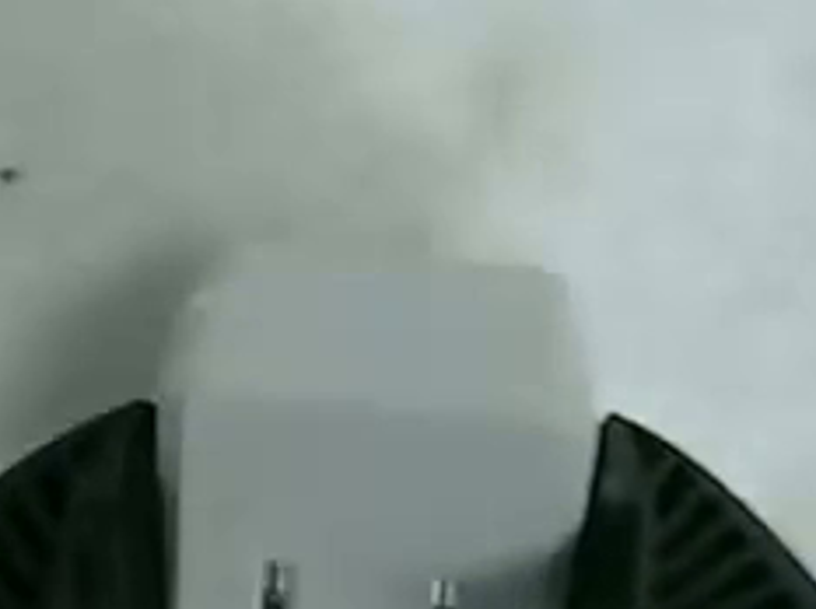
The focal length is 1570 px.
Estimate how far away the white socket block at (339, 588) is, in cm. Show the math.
Actual size: about 3.1 cm
Endpoints: (171, 579), (559, 602)
Apparent size = sqrt((559 - 171)^2 + (602 - 579)^2) = 389 px
Distance from the camera = focal length * actual size / apparent size = 1570 * 3.1 / 389 = 12.5 cm
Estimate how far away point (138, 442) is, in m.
0.130
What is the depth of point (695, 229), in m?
0.148
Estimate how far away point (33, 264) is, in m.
0.150
